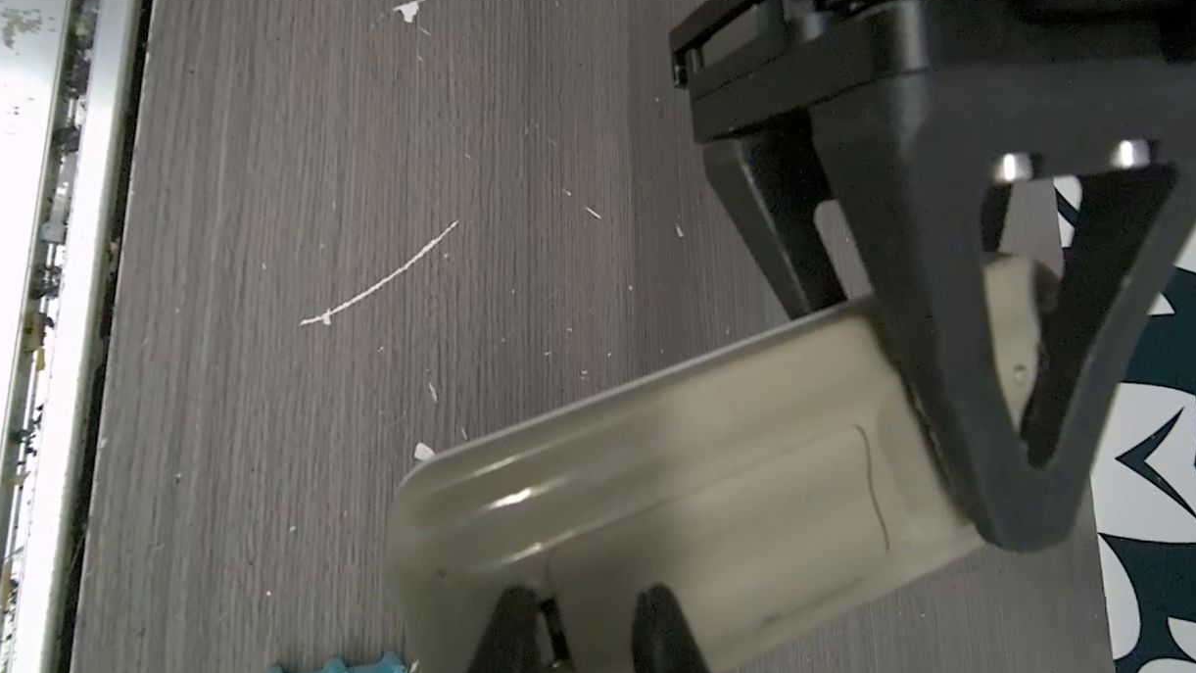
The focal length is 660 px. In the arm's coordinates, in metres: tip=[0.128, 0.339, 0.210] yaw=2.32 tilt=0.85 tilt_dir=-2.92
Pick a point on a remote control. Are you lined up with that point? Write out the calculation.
Remote control: at (711, 494)
Where the gripper would land if lowered straight down: (579, 617)
Error right in the image ≈ 0.019 m
Error up in the image ≈ 0.015 m
Image right, in the arm's axes = (cos(yaw), sin(yaw)) = (cos(2.32), sin(2.32)) = (-0.681, 0.732)
Image up, in the arm's axes = (-sin(yaw), cos(yaw)) = (-0.732, -0.681)
Move = error right · image right + error up · image up = 0.019 · (-0.681, 0.732) + 0.015 · (-0.732, -0.681) = (-0.024, 0.004) m
Target = tip + move = (0.128, 0.339) + (-0.024, 0.004) = (0.104, 0.343) m
Distance to move = √((-0.024)² + 0.004²) = 0.024 m
Lined up (within 0.02 m)? 0.024 ≥ 0.02, so no
